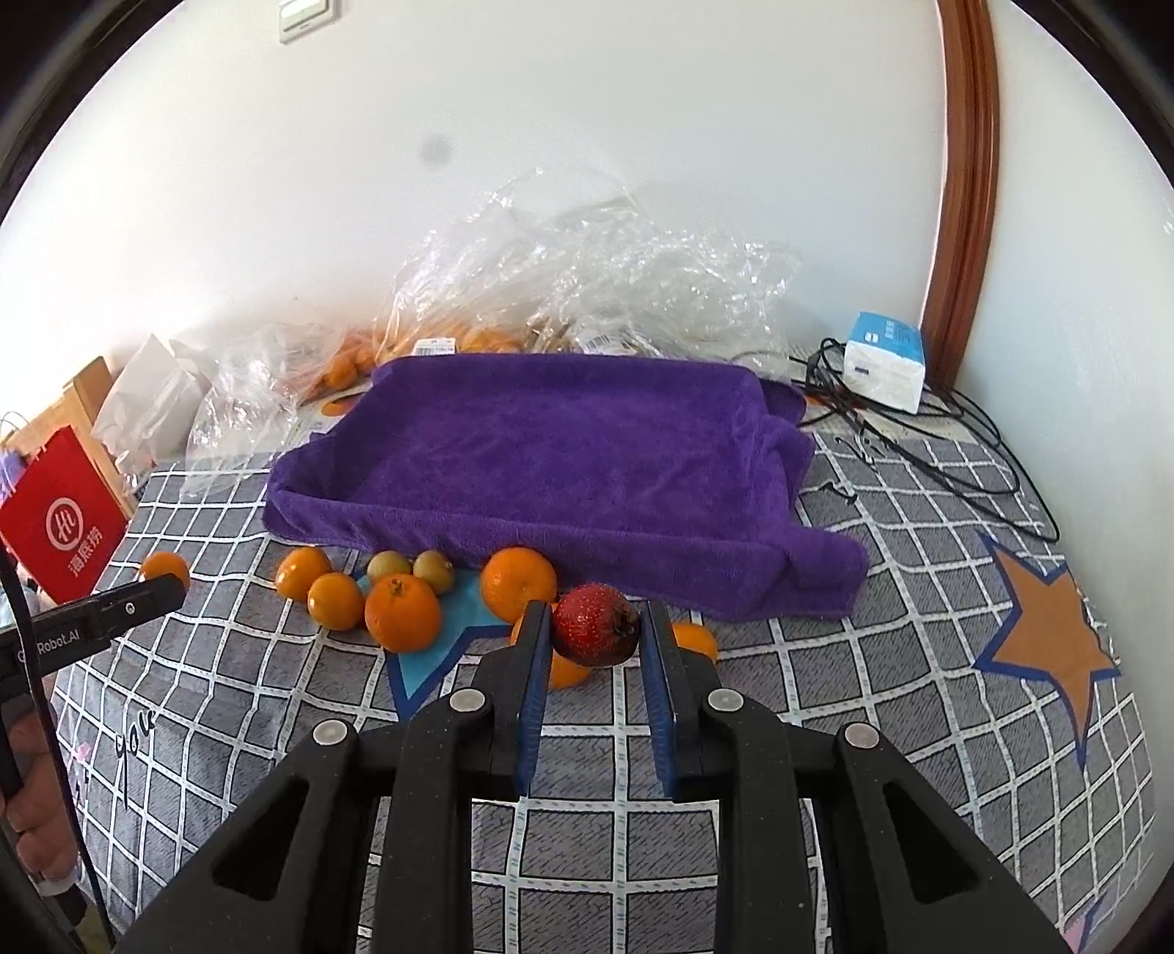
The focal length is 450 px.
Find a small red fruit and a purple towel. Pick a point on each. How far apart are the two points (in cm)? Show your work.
Small red fruit: at (596, 624), depth ≈ 10.7 cm
Purple towel: at (571, 456), depth ≈ 32.6 cm
Difference across the image ≈ 6.4 cm
Depth difference = 32.6 − 10.7 = 21.9 cm
Straight-line distance = √(difference across the image² + depth difference²) = √(6.4² + 21.9²) = 22.8 cm
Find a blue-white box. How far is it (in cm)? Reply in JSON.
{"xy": [884, 360], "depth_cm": 36.3}
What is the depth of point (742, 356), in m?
0.429
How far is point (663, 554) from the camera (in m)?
0.224
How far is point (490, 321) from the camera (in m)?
0.444
